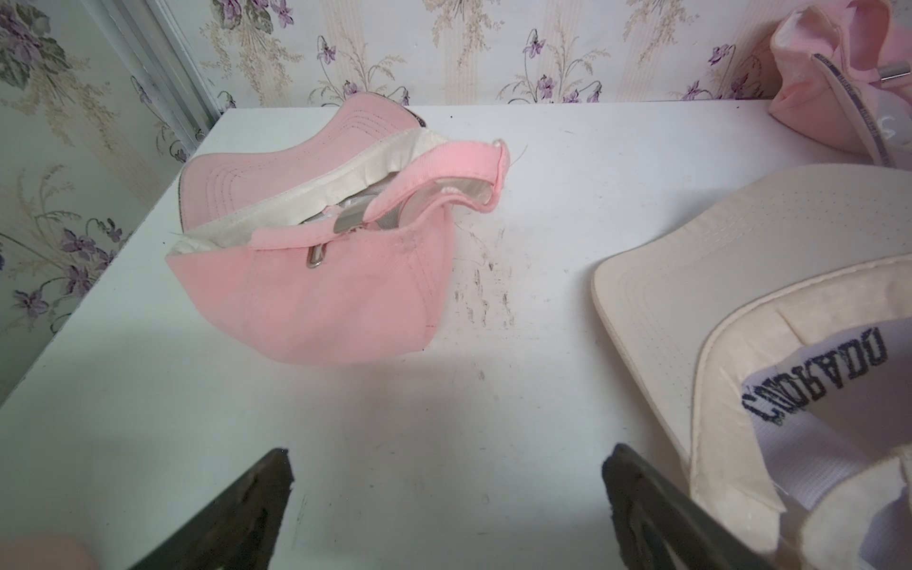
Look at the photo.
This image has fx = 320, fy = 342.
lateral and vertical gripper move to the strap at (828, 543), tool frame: Right 16 centimeters, down 7 centimeters.
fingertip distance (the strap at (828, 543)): 18 centimeters.
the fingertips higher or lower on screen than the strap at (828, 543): Higher.
